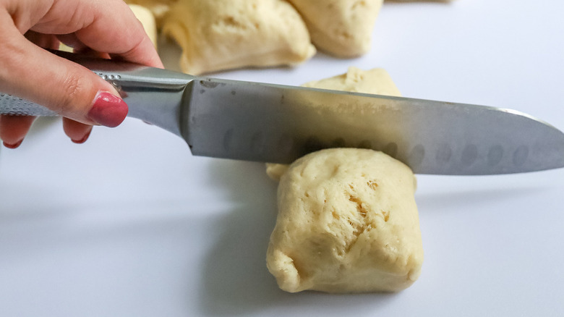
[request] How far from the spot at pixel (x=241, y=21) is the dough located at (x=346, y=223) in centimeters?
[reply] 14.2
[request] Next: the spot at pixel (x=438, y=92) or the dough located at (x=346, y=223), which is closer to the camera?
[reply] dough located at (x=346, y=223)
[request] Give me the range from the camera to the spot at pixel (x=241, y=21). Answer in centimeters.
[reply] 39.7
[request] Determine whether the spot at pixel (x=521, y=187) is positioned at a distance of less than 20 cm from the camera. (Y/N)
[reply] N
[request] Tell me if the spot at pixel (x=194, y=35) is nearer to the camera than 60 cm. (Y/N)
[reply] Y
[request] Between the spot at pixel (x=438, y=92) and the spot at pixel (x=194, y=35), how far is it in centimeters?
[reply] 13.6
